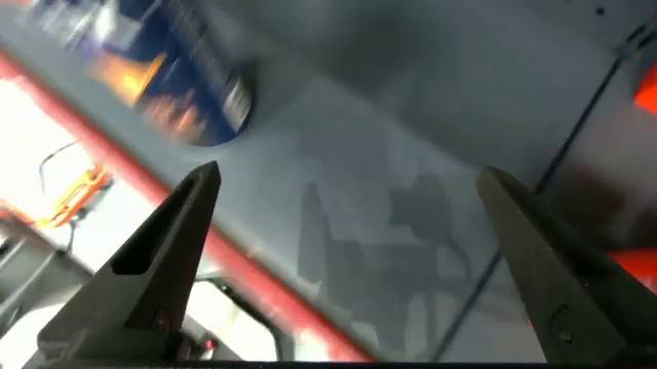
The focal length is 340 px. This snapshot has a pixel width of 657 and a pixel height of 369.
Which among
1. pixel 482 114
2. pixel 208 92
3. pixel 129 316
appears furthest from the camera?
pixel 482 114

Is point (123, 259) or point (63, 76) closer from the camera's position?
point (123, 259)

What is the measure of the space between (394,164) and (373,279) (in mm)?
83

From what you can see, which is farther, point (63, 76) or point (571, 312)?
point (63, 76)

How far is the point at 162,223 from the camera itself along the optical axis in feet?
0.305

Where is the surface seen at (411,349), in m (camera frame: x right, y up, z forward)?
(0.052, -0.103, 0.208)

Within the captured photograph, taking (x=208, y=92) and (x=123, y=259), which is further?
(x=208, y=92)

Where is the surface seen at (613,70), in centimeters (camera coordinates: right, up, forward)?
(22.8, 9.0, 26.5)

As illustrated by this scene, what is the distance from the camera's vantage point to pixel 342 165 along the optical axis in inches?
9.63

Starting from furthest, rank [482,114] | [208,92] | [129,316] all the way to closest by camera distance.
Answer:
[482,114], [208,92], [129,316]

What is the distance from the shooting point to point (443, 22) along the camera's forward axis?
28.3 cm

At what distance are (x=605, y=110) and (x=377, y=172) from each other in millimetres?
187

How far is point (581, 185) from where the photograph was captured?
0.241 meters

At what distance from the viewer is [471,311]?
215 mm

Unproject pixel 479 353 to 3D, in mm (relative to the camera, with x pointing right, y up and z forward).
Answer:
(95, -106, 207)

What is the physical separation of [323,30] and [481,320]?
0.248 meters

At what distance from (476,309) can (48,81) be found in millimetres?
361

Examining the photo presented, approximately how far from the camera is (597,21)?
0.250 m

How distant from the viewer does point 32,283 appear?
358 millimetres

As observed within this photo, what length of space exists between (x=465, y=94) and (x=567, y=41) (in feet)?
0.327

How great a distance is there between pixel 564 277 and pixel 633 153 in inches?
9.74

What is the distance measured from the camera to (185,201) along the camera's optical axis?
10.1cm

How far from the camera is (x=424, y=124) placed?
0.255m
